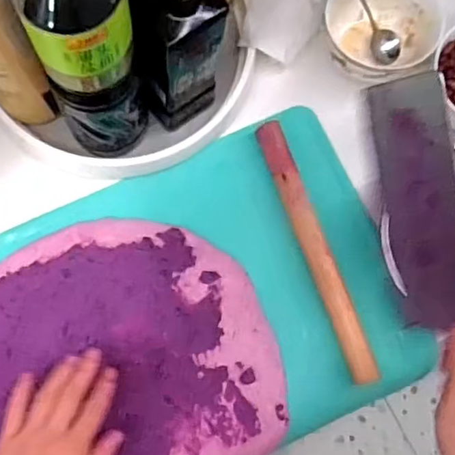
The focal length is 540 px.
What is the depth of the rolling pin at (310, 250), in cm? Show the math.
Edges: (266, 123), (370, 384)
True size ≈ 28.5 cm
Size in the image = √((370 - 266)² + (384 - 123)²) = 281 px
Depth = focal length × true size / size in the image = 540 × 28.5 / 281 = 54.8 cm
